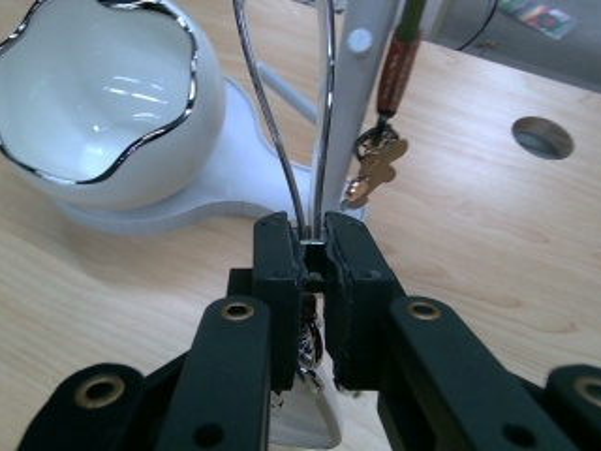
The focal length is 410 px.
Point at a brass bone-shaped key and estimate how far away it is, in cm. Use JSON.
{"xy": [378, 173], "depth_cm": 24.2}
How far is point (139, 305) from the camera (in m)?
0.244
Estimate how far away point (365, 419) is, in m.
0.215
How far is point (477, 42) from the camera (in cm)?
150.7
